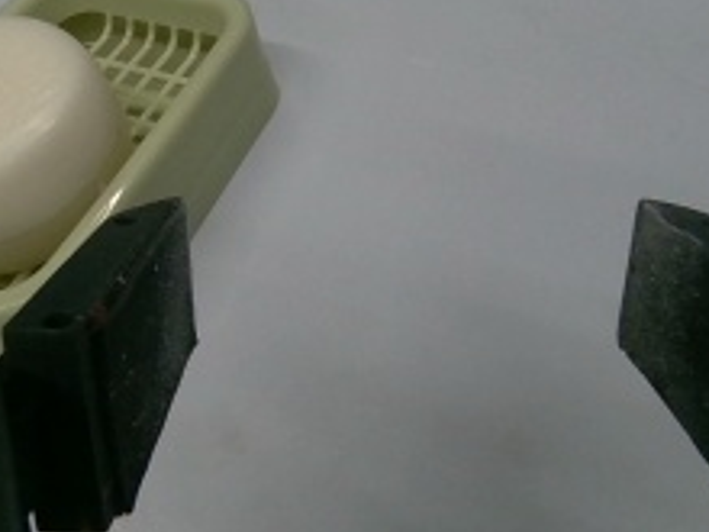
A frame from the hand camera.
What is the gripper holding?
Nothing; its jaws are open.
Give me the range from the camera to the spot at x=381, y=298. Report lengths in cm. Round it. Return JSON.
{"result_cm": 18}
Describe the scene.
Two dark gripper jaws are open over a plain pale grey surface. At the upper left, partly out of frame, a light green dish with a grid-like bottom holds a smooth, rounded, off-white object that looks like a bar of soap.
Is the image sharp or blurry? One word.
Blurry
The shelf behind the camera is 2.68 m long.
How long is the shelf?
The shelf is 2.68 m long.
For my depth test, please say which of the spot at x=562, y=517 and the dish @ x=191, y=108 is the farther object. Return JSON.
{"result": "dish @ x=191, y=108"}
